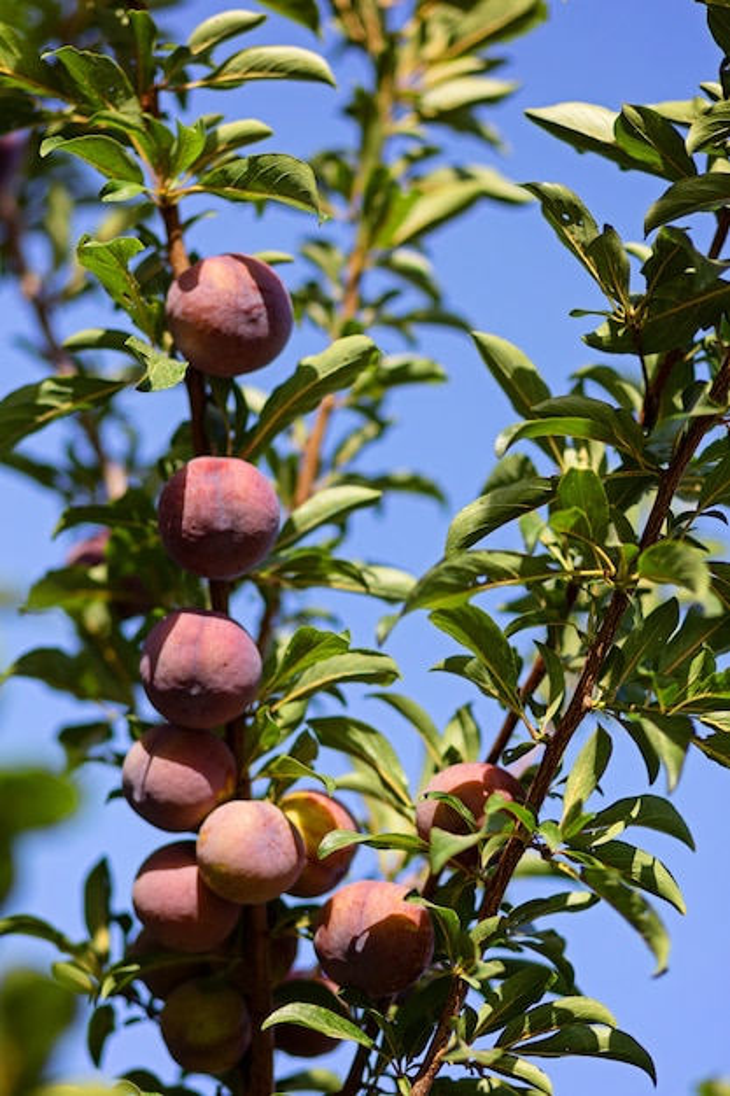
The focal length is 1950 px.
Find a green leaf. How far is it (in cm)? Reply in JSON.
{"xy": [592, 1046], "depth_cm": 70.5}
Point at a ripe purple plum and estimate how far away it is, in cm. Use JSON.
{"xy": [230, 314], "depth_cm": 77.2}
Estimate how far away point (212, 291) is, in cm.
77.5
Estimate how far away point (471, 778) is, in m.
0.758
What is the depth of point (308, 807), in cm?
81.0
